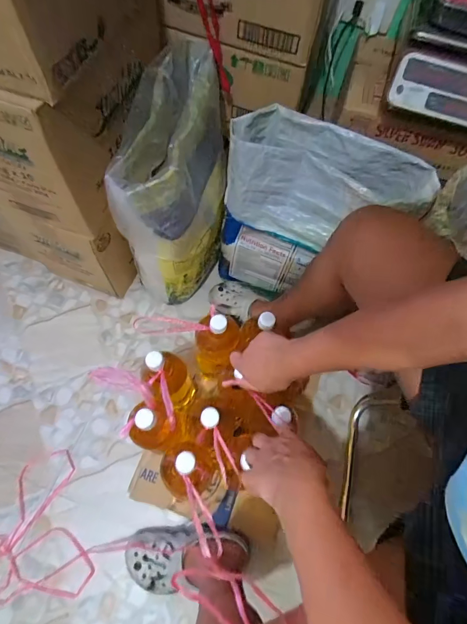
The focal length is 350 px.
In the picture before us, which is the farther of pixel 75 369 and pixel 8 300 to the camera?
pixel 8 300

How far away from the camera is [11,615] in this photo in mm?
702

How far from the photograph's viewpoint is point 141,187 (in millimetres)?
526

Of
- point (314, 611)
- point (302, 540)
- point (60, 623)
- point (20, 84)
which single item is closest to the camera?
point (314, 611)

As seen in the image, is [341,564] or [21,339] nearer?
[341,564]

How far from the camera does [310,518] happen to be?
31.5 centimetres

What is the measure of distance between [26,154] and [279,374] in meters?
0.518

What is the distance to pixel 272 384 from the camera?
52.7 cm

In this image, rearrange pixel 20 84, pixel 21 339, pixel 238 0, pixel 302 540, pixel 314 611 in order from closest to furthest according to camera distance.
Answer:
pixel 314 611 < pixel 302 540 < pixel 20 84 < pixel 238 0 < pixel 21 339

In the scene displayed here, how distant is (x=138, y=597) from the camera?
28.00 inches

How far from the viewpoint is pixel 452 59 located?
0.586 metres

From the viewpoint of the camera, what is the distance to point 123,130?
2.047ft

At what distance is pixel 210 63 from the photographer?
0.669 meters

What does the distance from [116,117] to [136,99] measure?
46 mm

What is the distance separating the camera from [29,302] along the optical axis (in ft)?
3.136

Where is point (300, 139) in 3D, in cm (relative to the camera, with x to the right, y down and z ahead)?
(13.4, -34.5, 69.8)

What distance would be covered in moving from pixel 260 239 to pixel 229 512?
617 millimetres

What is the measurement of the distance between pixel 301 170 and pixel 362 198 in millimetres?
128

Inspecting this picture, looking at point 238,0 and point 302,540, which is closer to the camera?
point 302,540

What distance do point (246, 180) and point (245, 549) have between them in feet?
2.475

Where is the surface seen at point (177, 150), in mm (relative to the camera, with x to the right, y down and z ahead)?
(-93, -268, 576)

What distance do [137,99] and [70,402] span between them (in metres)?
0.672

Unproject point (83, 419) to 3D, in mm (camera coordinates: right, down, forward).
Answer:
(-362, 258, 836)
